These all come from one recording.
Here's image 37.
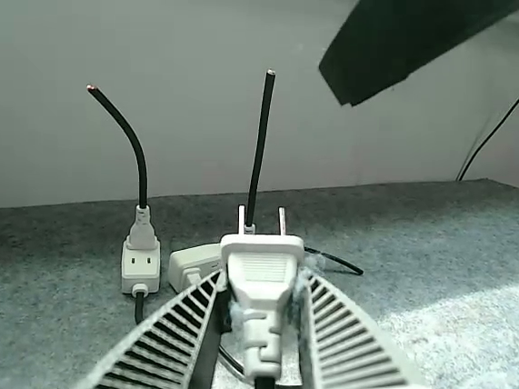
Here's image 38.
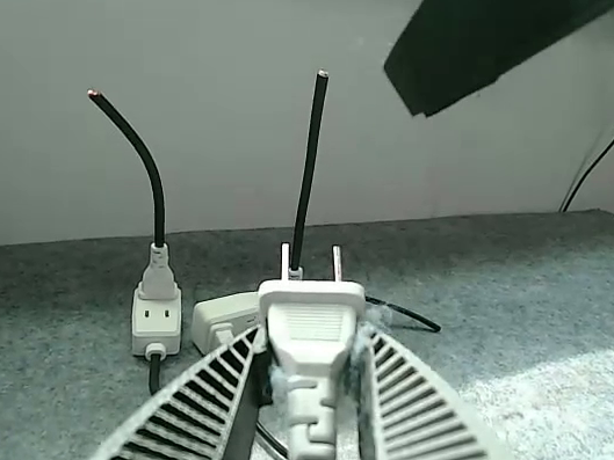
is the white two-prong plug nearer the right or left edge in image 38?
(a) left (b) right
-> (a) left
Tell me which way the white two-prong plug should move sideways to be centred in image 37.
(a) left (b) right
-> (b) right
